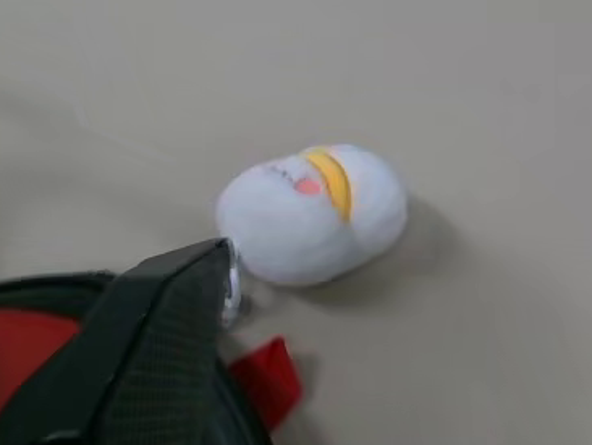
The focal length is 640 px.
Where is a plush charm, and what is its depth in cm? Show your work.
Position in the image: (306, 216)
Edges: (293, 155), (334, 276)
Size in pixels = sqrt((334 - 293)^2 + (276 - 155)^2) = 128 px
Physical size ≈ 4.5 cm
Distance = focal length * physical size / size in pixels = 640 * 4.5 / 128 = 22.5 cm
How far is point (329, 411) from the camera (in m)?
0.20
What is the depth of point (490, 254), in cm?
25.3
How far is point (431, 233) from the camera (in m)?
0.26
